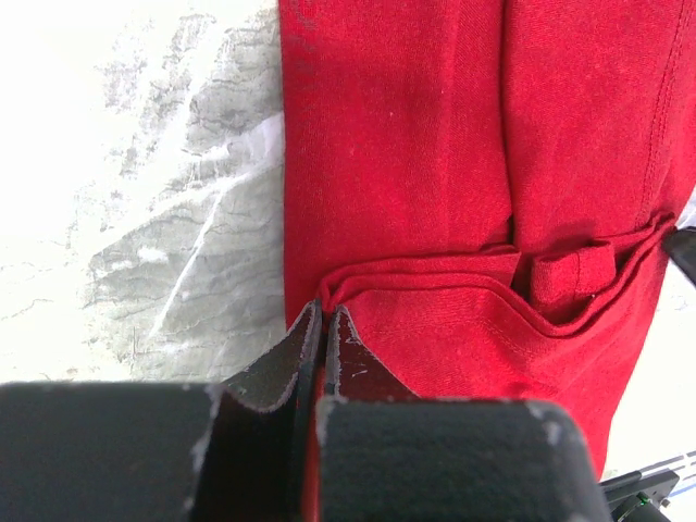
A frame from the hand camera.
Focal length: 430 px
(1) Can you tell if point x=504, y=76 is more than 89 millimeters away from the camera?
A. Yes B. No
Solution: A
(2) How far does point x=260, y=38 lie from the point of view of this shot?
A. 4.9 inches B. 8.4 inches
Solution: A
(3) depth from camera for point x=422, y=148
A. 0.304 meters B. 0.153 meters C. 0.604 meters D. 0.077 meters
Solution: B
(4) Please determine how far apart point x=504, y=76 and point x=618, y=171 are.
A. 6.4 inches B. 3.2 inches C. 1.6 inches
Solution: B
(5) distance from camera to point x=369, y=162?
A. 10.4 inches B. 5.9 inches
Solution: B
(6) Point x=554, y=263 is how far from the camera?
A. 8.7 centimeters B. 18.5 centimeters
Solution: B
